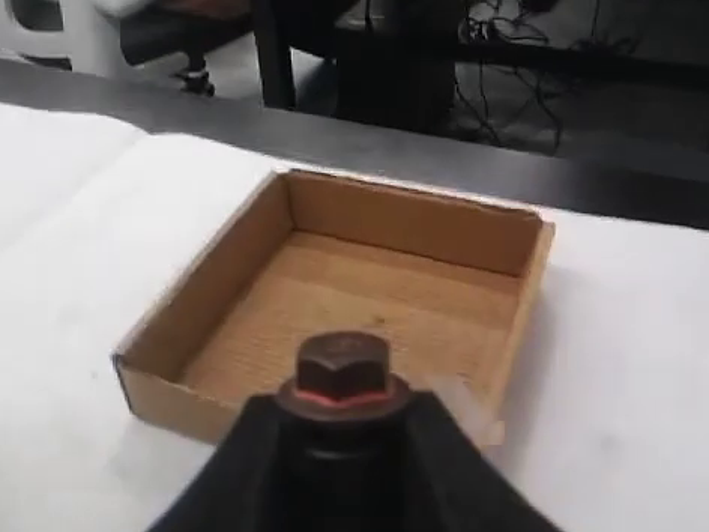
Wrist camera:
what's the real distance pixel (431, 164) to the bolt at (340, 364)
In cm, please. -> 39.4cm
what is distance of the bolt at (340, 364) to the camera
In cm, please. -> 10.3cm
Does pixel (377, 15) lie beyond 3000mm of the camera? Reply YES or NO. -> NO
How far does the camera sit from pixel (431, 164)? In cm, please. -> 48.5cm
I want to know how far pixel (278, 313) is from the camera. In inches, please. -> 14.8in
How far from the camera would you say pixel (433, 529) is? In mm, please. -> 88mm
